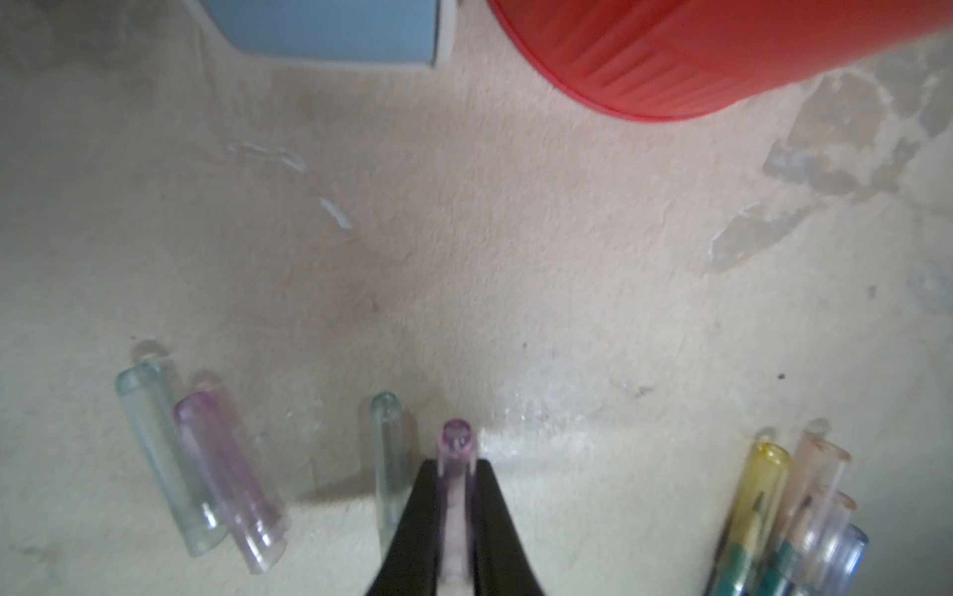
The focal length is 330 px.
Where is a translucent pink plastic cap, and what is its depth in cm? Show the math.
Location: (256, 522)
Edges: (190, 396), (276, 561)
Span in the image = √((276 - 190)² + (561 - 396)²) = 186 px
Real span ≈ 5.1 cm
Depth = focal length · real span / span in the image = 330 · 5.1 / 186 = 9.0 cm
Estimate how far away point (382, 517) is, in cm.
9.9
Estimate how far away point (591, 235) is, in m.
0.09
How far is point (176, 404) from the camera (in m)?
0.08
